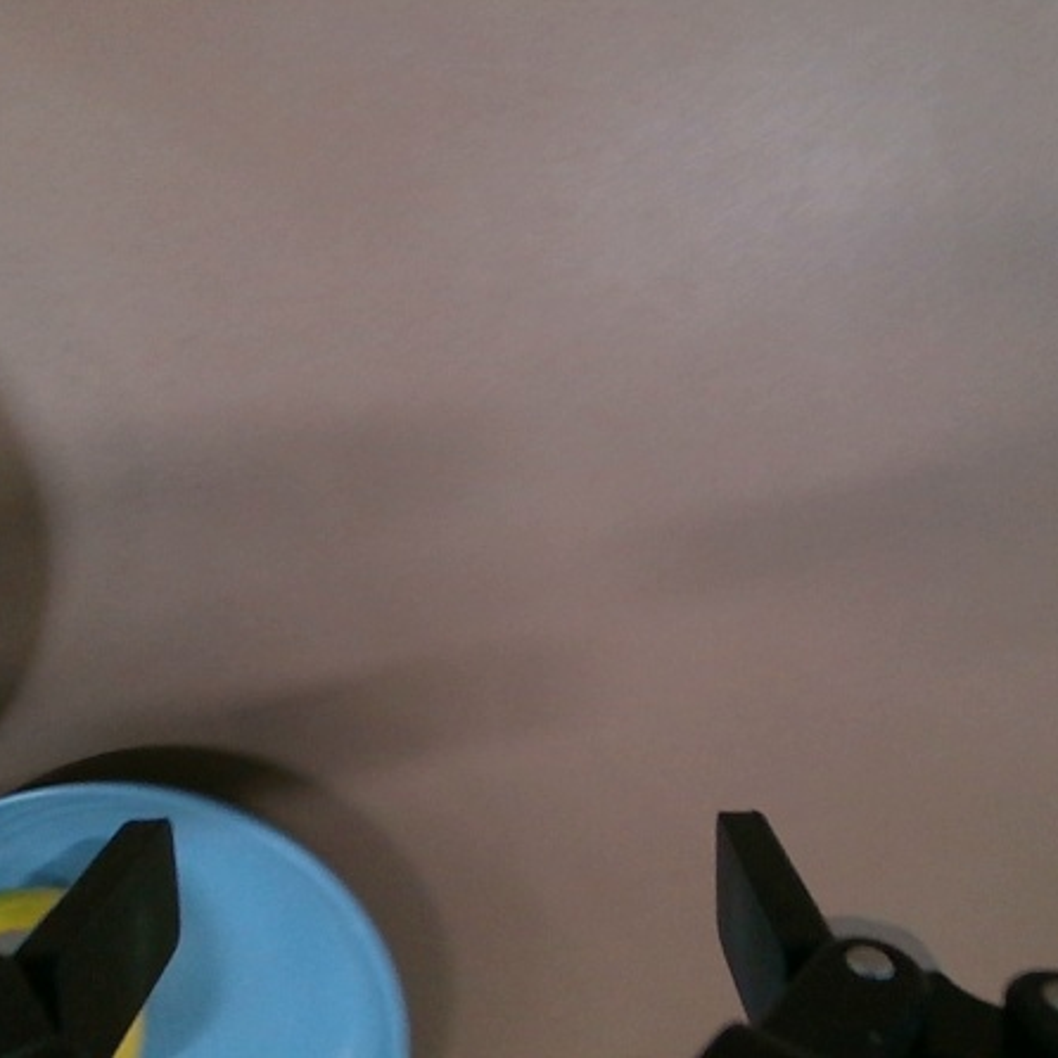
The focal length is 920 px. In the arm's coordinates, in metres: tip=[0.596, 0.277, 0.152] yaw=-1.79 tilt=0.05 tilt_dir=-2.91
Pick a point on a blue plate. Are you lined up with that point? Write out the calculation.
Blue plate: at (281, 973)
Where the gripper would land: (466, 592)
Gap right in the image ≈ -0.070 m
Gap up in the image ≈ -0.142 m
Image right, in the arm's axes = (cos(yaw), sin(yaw)) = (cos(-1.79), sin(-1.79)) = (-0.217, -0.976)
Image up, in the arm's axes = (-sin(yaw), cos(yaw)) = (0.976, -0.217)
Move = gap right · image right + gap up · image up = -0.070 · (-0.217, -0.976) + (-0.142) · (0.976, -0.217) = (-0.123, 0.099) m
New position = tip + move = (0.596, 0.277) + (-0.123, 0.099) = (0.473, 0.376) m
Distance to move = √((-0.123)² + 0.099²) = 0.158 m
Lined up (within 0.02 m)? 0.158 ≥ 0.02, so no
